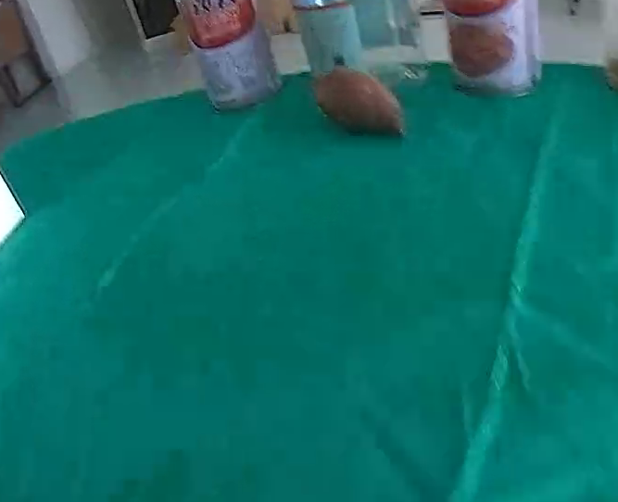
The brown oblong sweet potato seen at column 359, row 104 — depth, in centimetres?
Roughly 40.1 centimetres.

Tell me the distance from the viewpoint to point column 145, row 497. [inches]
Estimated at 8.5 inches.

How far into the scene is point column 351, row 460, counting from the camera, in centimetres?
The depth is 20.0 centimetres.

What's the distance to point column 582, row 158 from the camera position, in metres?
0.319 metres from the camera.

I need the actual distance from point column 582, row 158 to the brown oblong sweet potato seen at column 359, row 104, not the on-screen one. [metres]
Roughly 0.159 metres.

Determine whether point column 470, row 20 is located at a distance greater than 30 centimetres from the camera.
yes

